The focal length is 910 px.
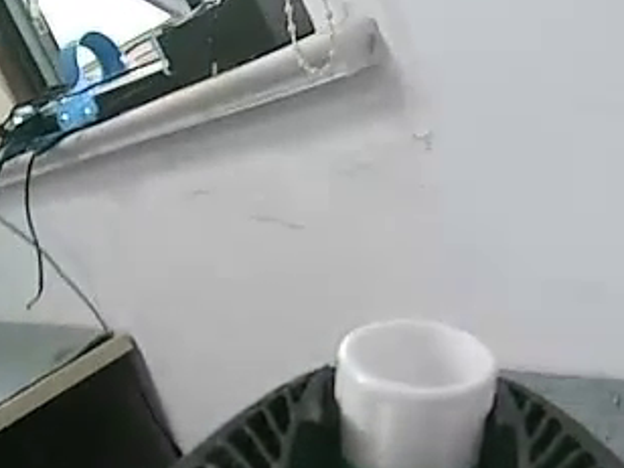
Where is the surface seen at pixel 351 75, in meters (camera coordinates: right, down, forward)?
(0.026, -0.105, 0.606)

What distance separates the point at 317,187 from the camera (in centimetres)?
69.5

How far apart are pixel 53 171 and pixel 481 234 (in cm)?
60.8

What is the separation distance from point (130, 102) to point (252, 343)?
0.250 m

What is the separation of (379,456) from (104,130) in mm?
763

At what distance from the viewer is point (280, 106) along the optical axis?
68.1cm

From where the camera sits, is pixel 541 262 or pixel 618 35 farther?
pixel 541 262

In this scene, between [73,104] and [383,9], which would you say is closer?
[383,9]

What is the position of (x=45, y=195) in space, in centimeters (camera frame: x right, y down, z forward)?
(-29.7, -4.4, 110.1)

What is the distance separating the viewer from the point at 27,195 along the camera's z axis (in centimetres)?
113.6

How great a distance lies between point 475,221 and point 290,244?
0.712 ft

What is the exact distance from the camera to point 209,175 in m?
0.806

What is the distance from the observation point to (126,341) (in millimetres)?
1116

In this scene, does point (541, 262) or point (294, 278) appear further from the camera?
point (294, 278)

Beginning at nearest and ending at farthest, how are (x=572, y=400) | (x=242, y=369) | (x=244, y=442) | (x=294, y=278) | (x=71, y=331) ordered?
1. (x=244, y=442)
2. (x=572, y=400)
3. (x=294, y=278)
4. (x=242, y=369)
5. (x=71, y=331)

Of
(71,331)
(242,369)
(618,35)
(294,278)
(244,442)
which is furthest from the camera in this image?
(71,331)

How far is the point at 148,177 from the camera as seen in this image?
89.1 centimetres

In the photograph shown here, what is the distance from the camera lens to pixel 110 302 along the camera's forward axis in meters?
1.115

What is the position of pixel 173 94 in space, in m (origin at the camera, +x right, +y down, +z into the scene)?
(-0.112, -0.115, 0.774)

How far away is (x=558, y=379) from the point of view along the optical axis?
22.25 inches

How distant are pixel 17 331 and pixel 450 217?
90.3 cm

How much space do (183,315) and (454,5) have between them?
56.0cm

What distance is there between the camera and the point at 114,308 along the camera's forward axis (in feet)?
3.646
